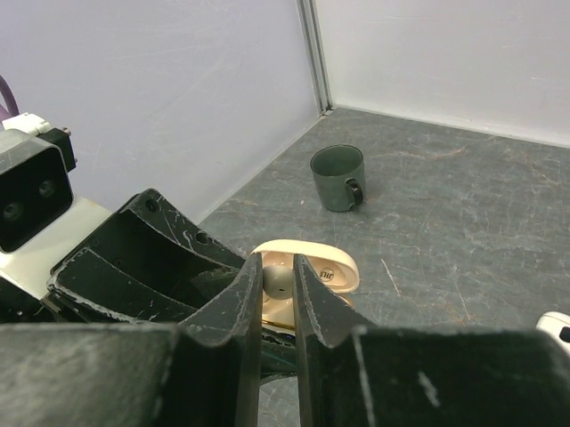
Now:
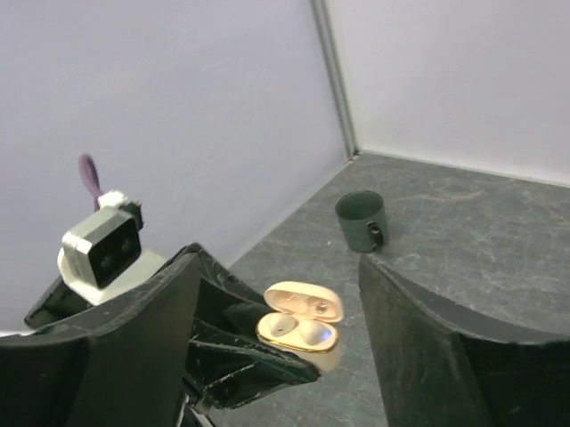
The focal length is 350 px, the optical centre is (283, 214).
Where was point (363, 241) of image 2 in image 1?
[341, 199]
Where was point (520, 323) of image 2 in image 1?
[505, 283]
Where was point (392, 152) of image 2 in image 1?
[368, 107]
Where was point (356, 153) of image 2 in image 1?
[329, 108]
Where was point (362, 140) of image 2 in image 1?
[335, 93]
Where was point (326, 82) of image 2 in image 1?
[299, 25]
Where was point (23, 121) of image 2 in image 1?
out of view
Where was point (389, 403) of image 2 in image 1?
on the gripper
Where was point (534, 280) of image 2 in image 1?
[518, 239]
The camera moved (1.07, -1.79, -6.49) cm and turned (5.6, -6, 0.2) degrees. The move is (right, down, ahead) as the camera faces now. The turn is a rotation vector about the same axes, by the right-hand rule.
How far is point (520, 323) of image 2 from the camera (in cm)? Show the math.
Same point in image 1: (505, 283)
Lens distortion: small
With the camera's turn undone = (505, 283) rotated by (-5.6, 6, -0.2) degrees = (567, 325)
Shift in x = 567 − 520 = 47 px
Pixels from centre = 567 − 283 = 284 px
Depth = (focal length × move right − pixels from centre × move ahead) / shift = (350 × 1.07 − 284 × (-6.49)) / 47 = (374.5 − (-1843.16)) / 47 = 2217.66 / 47 = 47.2 cm
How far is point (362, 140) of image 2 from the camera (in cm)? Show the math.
Same point in image 1: (335, 93)
Lens distortion: small
With the camera's turn undone = (335, 93) rotated by (-5.6, 6, -0.2) degrees = (371, 128)
Shift in y = 128 − 140 = -12 px
Pixels from centre = 128 − 214 = -86 px
Depth = (focal length × move down − pixels from centre × move ahead) / shift = (350 × (-1.79) − (-86) × (-6.49)) / (-12) = (-626.5 − 558.14) / (-12) = -1184.64 / (-12) = 98.7 cm
